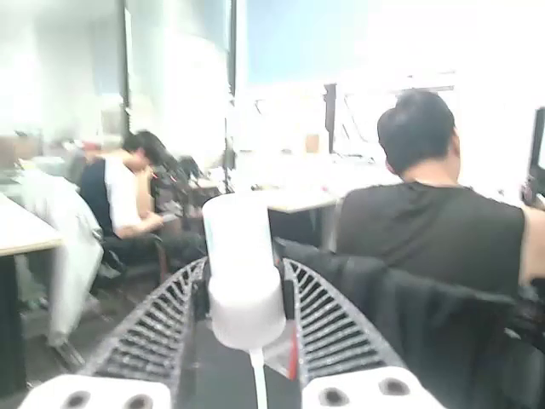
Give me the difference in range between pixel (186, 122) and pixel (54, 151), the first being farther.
That's about 0.52 metres.
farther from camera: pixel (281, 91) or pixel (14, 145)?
Pixel (281, 91) is further away.
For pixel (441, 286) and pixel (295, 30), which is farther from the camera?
Pixel (295, 30) is the more distant one.
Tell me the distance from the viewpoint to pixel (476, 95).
That's 1.87 metres.
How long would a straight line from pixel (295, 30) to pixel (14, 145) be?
I'd say 1.79 metres.
